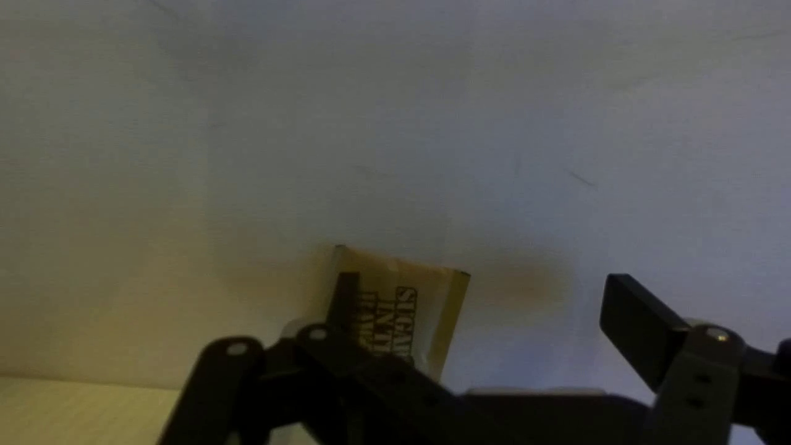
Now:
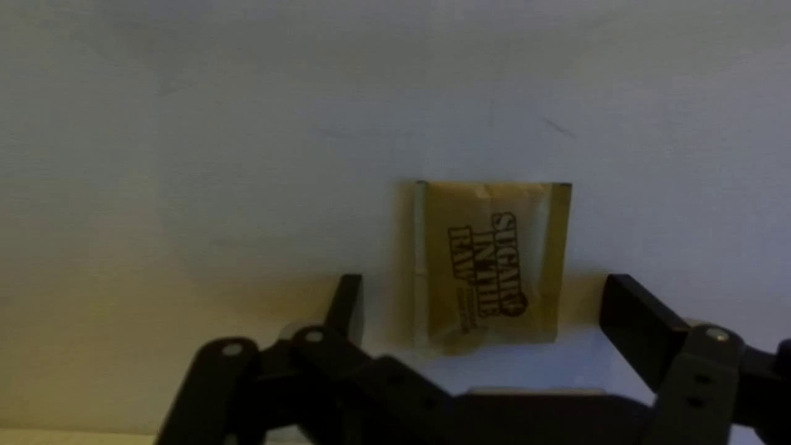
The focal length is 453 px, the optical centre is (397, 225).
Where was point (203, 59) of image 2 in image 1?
[250, 97]
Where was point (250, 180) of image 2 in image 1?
[288, 208]
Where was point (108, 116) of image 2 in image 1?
[160, 143]
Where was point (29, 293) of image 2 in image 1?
[82, 296]
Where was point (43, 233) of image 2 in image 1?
[96, 244]
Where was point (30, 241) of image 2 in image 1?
[84, 250]
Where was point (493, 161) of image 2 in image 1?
[514, 204]
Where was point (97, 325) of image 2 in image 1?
[142, 327]
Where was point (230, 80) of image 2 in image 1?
[275, 117]
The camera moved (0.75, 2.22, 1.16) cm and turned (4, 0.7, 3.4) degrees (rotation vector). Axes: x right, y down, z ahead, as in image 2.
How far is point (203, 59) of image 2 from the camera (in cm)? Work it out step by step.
Same point in image 1: (250, 97)
Lens distortion: small
Corrected for the turn = (250, 97) rotated by (-4, -0.7, -3.4) degrees = (240, 139)
Shift in y = 139 - 59 = 80 px
Pixels from centre = 139 - 225 = -86 px
Depth = (focal length * move down - pixels from centre * move ahead) / shift = (453 * 2.22 - (-86) * 1.16) / 80 = (1005.66 - (-99.76)) / 80 = 1105.42 / 80 = 13.8 cm
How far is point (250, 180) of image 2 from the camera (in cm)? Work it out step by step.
Same point in image 1: (288, 208)
Lens distortion: small
Corrected for the turn = (288, 208) rotated by (-4, -0.7, -3.4) degrees = (282, 246)
Shift in y = 246 - 180 = 66 px
Pixels from centre = 246 - 225 = 21 px
Depth = (focal length * move down - pixels from centre * move ahead) / shift = (453 * 2.22 - 21 * 1.16) / 66 = (1005.66 - 24.36) / 66 = 981.3 / 66 = 14.9 cm
